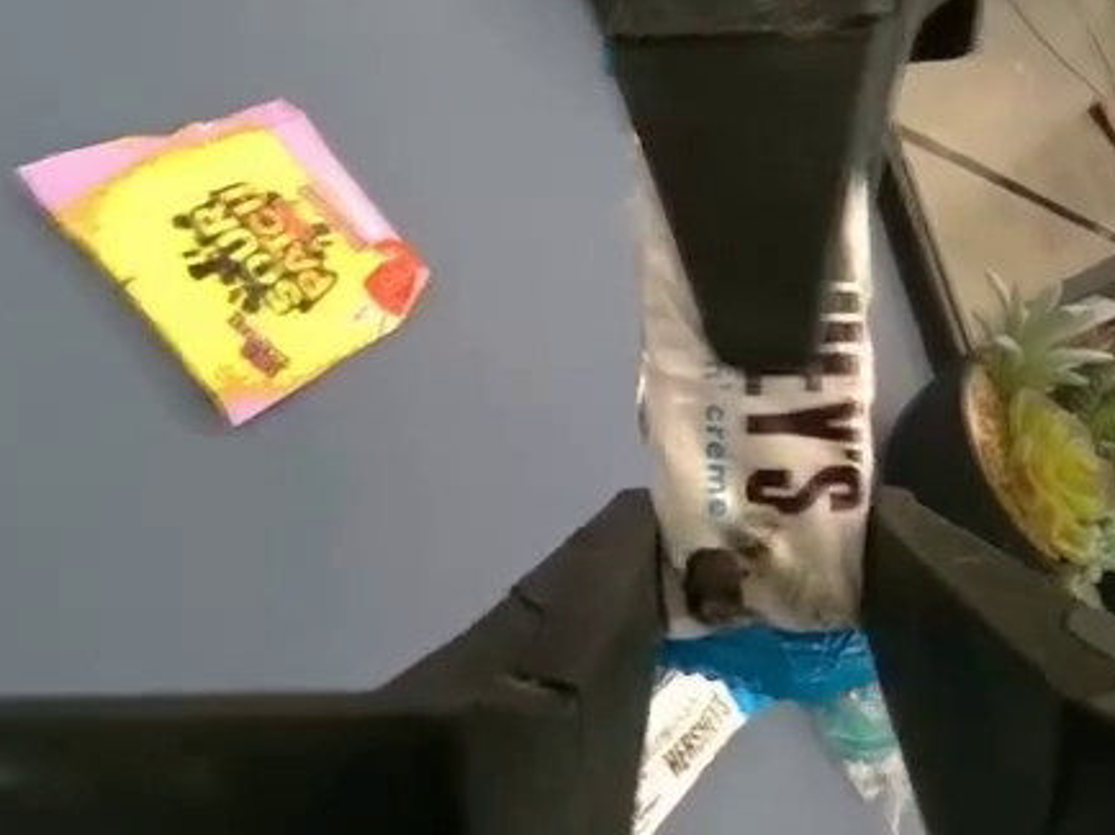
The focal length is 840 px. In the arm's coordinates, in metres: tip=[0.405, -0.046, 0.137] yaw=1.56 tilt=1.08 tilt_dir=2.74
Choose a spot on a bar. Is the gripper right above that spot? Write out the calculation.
Bar: pixel (751, 386)
Going straight down, the gripper lands at: (761, 518)
Gap right in the picture ≈ -0.016 m
Gap up in the picture ≈ 0.004 m
Picture right, in the arm's axes = (cos(yaw), sin(yaw)) = (cos(1.56), sin(1.56)) = (0.011, 1.000)
Picture up, in the arm's axes = (-sin(yaw), cos(yaw)) = (-1.000, 0.011)
Move = gap right × picture right + gap up × picture up = -0.016 × (0.011, 1.000) + 0.004 × (-1.000, 0.011) = (-0.004, -0.016) m
Goal = tip + move = (0.405, -0.046) + (-0.004, -0.016) = (0.401, -0.062) m
Length of the move = √((-0.004)² + (-0.016)²) = 0.016 m
Lined up (within 0.02 m)? 0.016 < 0.02, so yes
